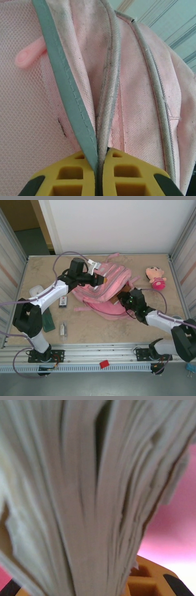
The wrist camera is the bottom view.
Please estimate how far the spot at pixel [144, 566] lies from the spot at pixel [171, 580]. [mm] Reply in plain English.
That's roughly 12 mm.
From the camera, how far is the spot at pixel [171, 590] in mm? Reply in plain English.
It's 54 mm away.
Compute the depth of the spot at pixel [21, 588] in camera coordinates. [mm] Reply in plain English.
Looks like 53 mm.
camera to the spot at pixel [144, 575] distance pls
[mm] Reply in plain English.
64 mm.
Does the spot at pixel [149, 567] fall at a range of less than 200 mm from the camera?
Yes.
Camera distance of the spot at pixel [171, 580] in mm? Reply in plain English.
It's about 60 mm away.
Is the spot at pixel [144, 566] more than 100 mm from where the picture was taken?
No.
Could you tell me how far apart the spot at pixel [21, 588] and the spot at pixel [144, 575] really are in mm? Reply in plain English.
About 45 mm, straight-line.
